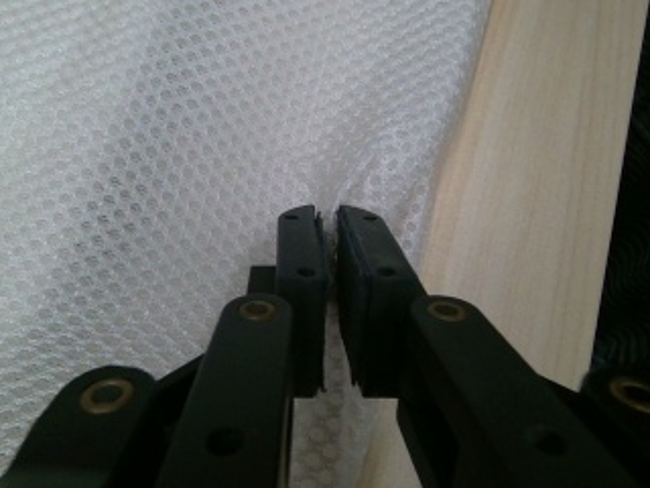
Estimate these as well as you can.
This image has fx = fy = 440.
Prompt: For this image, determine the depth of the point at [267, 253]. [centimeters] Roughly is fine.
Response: 10 centimeters.

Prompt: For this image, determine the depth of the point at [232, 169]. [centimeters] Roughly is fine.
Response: 12 centimeters.

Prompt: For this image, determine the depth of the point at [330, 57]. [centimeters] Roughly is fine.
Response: 13 centimeters.

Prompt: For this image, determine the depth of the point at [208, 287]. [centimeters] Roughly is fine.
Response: 11 centimeters.

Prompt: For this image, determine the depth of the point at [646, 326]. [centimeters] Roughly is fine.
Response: 15 centimeters.

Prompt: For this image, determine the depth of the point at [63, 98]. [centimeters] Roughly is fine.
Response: 12 centimeters.

